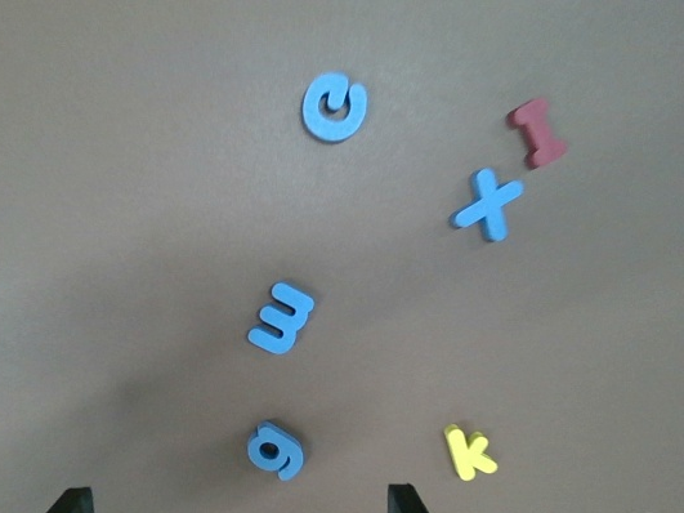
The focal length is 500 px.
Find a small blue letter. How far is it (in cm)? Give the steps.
Position in the image: (332, 87)
Endpoints: (318, 138), (348, 79)
Apparent span = sqrt((348 - 318)^2 + (138 - 79)^2) = 66 px
Physical span: about 3.1 cm
Depth = focal length * physical span / apparent span = 500 * 3.1 / 66 = 23.5 cm
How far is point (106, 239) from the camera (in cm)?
26.1
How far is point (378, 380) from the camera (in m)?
0.281
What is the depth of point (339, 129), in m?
0.248
